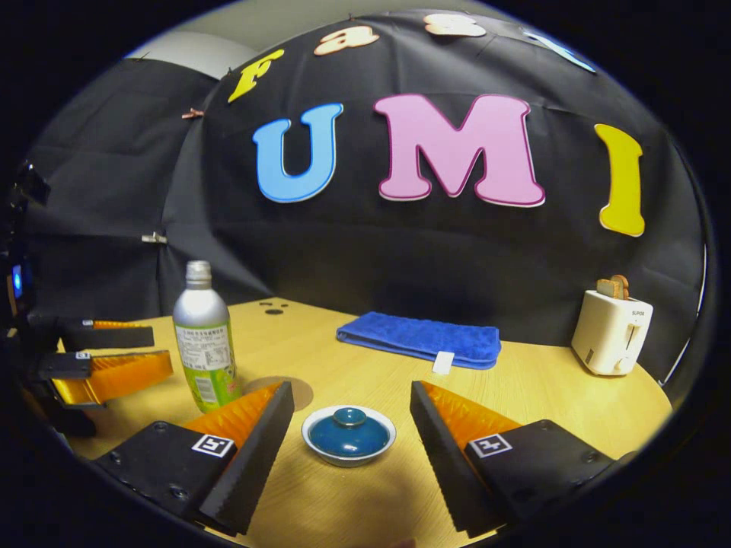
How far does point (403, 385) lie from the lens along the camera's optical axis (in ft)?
1.160

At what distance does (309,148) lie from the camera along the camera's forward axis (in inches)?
24.55

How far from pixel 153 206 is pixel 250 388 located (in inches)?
40.71

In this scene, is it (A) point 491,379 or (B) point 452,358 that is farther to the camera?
(B) point 452,358

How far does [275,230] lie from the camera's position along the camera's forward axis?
0.771 metres

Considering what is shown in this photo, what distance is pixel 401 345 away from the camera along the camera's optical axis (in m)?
0.490

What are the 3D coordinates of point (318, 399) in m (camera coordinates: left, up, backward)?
(0.064, -0.199, -0.296)

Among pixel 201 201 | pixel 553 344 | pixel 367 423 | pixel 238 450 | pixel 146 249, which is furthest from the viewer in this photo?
pixel 201 201

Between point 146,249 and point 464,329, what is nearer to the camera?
point 464,329

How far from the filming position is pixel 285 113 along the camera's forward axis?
24.58 inches

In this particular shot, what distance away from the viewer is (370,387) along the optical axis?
0.342 m

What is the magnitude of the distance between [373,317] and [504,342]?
0.362 metres

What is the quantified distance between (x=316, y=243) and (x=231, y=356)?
1.772 ft

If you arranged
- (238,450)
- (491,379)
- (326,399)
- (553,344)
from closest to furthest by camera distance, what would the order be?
1. (238,450)
2. (326,399)
3. (491,379)
4. (553,344)

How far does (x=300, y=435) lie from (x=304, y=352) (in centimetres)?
26.1

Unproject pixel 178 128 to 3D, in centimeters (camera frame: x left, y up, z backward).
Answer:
(92.1, 85.2, -72.7)

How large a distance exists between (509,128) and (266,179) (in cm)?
73.4

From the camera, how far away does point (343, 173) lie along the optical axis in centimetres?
61.0

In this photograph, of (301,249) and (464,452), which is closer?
(464,452)

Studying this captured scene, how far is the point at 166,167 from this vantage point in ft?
2.439

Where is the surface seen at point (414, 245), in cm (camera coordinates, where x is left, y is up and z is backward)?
(-12.0, 7.9, -58.5)

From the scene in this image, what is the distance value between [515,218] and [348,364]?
48.8 centimetres

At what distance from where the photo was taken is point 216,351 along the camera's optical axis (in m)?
0.191
